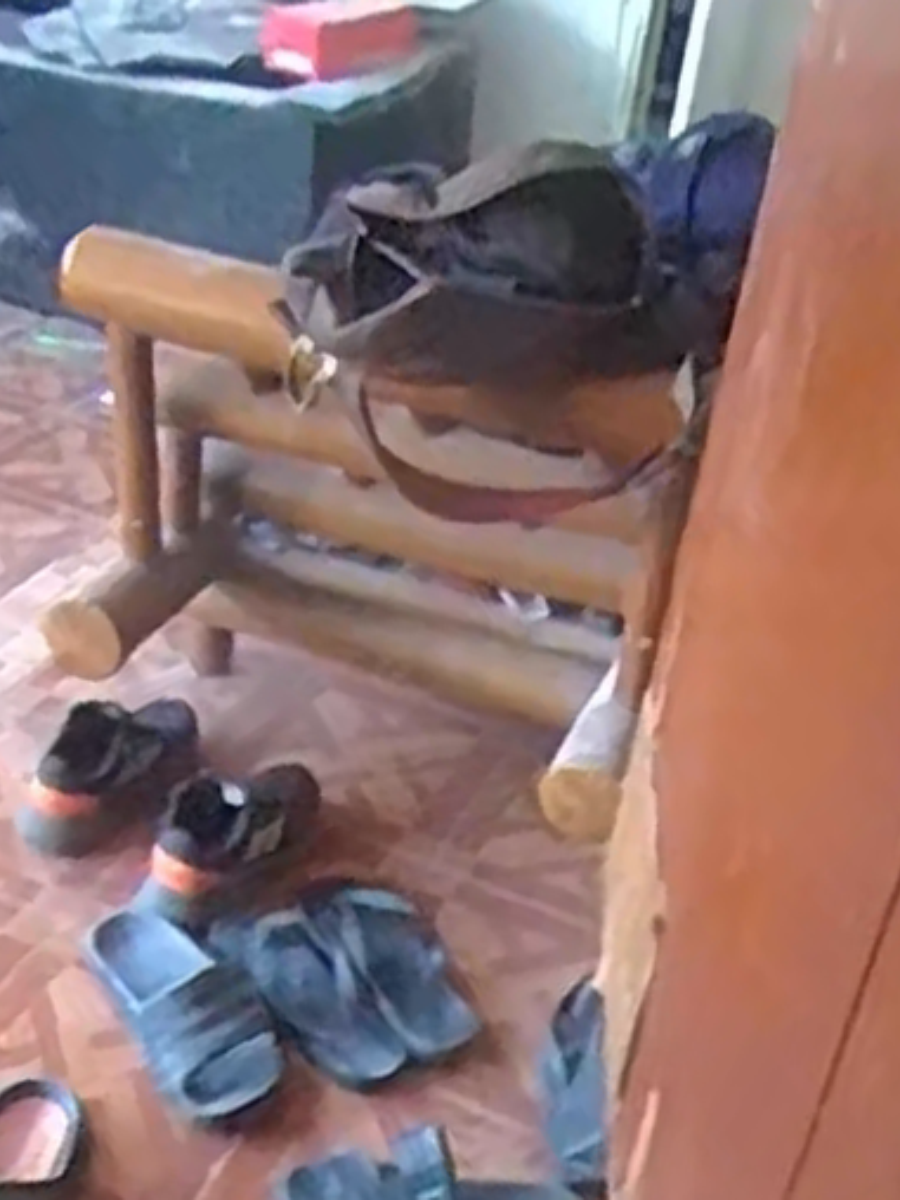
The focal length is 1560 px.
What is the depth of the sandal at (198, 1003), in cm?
153.9
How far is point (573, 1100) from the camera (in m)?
1.450
